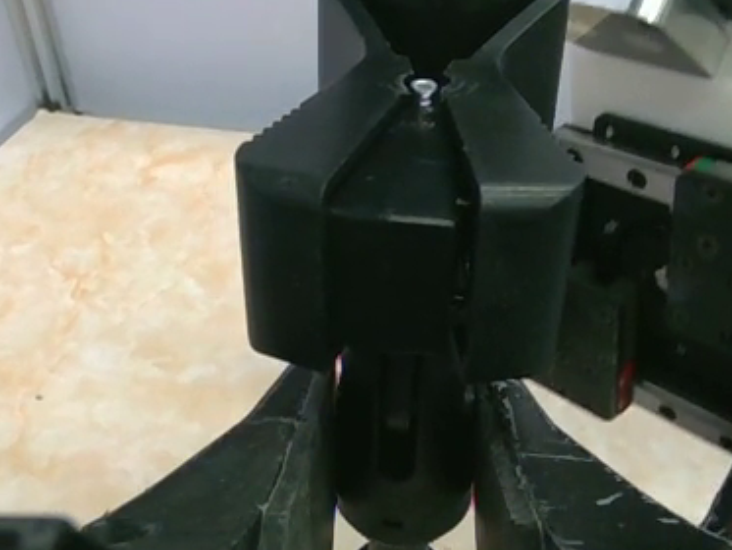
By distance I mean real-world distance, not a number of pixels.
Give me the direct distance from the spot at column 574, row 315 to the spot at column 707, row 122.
7.5 cm
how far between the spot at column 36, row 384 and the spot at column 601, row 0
47.0 cm
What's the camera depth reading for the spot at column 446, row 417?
11.9 cm
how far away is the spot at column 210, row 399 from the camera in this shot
53.1 cm
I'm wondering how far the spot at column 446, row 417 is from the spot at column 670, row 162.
12.1 cm
